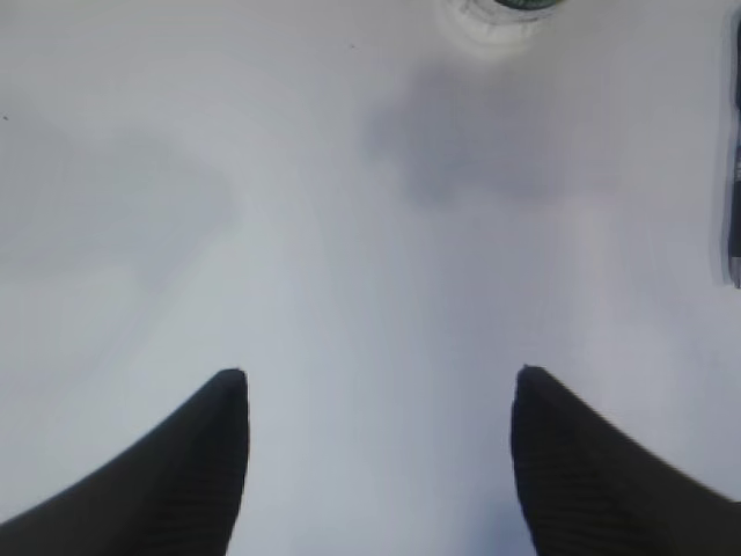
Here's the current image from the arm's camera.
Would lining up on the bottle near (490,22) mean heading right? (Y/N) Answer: Y
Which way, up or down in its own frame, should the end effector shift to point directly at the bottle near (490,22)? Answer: up
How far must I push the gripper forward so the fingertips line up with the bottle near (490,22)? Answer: roughly 0.198 m
